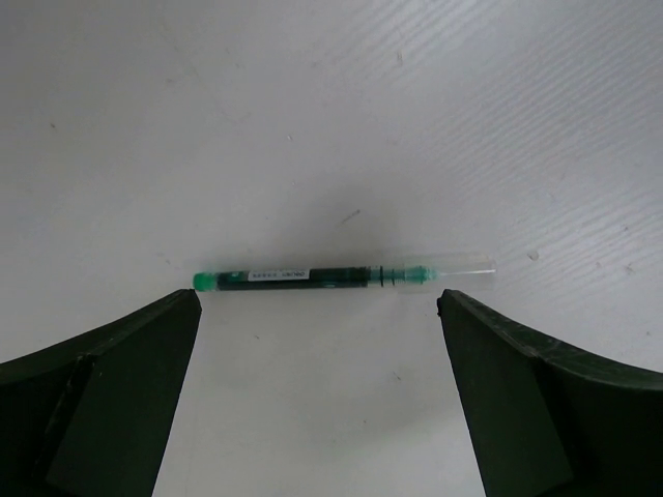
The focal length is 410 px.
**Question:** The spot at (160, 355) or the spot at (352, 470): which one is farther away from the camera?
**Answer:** the spot at (352, 470)

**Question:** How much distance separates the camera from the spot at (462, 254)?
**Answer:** about 18.2 centimetres

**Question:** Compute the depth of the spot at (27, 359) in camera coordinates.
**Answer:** about 8.5 centimetres

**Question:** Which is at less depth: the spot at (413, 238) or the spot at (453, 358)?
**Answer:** the spot at (453, 358)

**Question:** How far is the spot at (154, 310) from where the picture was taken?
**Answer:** about 12.0 centimetres

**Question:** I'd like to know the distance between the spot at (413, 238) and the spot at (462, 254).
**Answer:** about 2.3 centimetres

